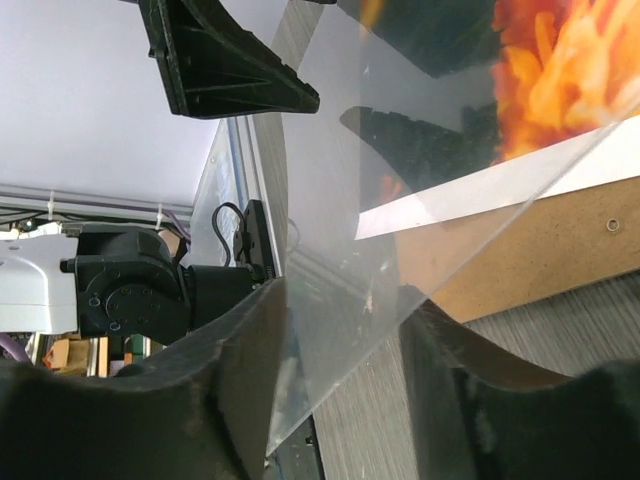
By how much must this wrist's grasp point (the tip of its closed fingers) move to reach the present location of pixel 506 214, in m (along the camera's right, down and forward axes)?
(0.062, -0.027, 0.005)

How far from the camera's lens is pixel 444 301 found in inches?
7.41

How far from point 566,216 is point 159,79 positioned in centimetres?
53.6

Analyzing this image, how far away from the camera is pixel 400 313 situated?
0.729 ft

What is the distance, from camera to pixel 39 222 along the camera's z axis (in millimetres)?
663

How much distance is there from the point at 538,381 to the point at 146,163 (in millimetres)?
669

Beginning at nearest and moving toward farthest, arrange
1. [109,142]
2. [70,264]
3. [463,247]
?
[463,247] < [70,264] < [109,142]

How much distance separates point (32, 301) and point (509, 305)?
0.299 meters

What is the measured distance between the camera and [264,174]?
44.0 centimetres

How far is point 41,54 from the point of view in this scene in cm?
49.8

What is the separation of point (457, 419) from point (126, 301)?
0.292 m

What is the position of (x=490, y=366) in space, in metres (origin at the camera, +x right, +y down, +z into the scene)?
(0.030, 0.022, 0.075)

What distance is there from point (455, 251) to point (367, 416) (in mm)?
117

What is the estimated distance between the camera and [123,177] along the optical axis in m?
0.666

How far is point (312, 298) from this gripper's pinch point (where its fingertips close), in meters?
0.182

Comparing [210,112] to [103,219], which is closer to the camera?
[210,112]

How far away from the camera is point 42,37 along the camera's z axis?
48.4 cm

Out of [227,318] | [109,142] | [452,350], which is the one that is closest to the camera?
[452,350]

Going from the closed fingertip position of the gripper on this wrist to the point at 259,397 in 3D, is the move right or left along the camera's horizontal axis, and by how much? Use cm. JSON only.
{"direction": "left", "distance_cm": 2.1}

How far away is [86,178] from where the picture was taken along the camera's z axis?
2.140 ft

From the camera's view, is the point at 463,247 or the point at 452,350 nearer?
the point at 452,350

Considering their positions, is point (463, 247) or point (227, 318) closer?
point (227, 318)

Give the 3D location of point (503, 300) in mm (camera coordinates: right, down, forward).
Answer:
(67, 22, 153)

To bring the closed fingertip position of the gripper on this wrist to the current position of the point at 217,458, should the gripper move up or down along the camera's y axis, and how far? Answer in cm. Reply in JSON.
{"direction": "down", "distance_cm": 2.0}

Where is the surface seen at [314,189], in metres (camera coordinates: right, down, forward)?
(-0.004, -0.039, 0.335)

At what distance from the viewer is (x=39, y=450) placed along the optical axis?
3.8 cm

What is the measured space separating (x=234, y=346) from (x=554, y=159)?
0.113m
